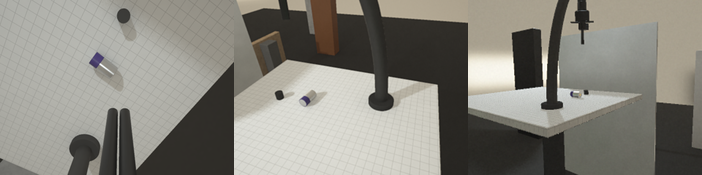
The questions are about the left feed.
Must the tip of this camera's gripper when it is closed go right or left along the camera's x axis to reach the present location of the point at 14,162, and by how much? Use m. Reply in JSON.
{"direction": "left", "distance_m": 0.334}

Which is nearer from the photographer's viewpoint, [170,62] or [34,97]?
[170,62]

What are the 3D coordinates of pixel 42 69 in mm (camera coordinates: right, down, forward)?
(-187, -45, 389)

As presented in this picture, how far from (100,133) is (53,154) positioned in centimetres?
17.2

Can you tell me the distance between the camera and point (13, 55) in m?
0.378

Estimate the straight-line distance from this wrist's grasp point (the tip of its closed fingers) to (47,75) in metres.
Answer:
0.343

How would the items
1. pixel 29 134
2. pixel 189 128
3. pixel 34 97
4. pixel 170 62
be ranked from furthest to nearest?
pixel 189 128 → pixel 29 134 → pixel 34 97 → pixel 170 62

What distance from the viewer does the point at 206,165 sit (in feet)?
5.195

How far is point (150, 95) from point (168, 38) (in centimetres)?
14.6

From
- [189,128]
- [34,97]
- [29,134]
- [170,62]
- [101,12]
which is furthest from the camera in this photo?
[189,128]

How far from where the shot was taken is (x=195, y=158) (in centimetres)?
155.6

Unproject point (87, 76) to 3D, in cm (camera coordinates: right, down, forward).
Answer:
(-7.4, -2.9, 39.1)

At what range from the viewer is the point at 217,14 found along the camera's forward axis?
1.098ft

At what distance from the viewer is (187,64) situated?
375mm

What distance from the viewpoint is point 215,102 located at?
133.0 cm

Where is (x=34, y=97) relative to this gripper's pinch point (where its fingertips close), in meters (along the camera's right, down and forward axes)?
(-0.222, 0.004, 0.312)

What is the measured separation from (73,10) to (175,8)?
0.221 metres

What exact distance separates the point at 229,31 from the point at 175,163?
157.8 centimetres

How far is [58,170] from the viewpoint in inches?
20.08

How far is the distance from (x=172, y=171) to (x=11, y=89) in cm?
173.7

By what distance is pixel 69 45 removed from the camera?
366 millimetres

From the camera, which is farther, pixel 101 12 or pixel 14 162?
pixel 14 162

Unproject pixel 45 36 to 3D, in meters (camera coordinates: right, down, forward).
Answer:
(-0.166, -0.119, 0.360)

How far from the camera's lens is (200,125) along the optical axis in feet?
4.643

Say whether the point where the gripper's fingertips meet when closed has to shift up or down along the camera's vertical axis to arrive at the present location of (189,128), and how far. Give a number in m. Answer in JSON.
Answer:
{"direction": "down", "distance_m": 0.354}

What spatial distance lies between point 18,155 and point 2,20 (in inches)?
15.76
